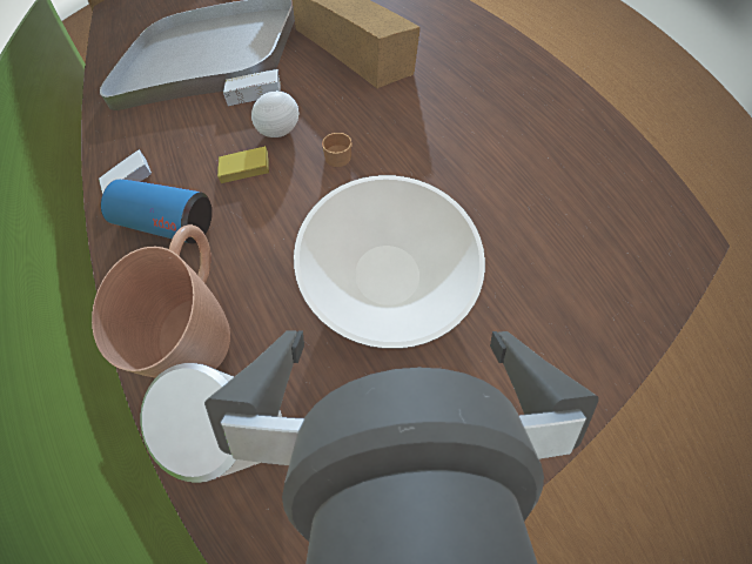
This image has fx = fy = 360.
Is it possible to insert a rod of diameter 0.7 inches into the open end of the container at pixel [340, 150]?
yes
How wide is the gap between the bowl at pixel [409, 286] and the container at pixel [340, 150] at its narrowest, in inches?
2.7
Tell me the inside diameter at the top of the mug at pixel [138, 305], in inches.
3.6
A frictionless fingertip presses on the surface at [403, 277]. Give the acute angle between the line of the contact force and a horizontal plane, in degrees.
90
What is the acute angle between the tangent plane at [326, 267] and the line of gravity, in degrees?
45
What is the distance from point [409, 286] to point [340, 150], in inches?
7.0
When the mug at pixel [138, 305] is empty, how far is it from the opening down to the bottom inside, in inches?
3.7
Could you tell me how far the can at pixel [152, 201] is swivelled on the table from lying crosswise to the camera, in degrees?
14
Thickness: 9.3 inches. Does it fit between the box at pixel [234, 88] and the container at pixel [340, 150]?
no
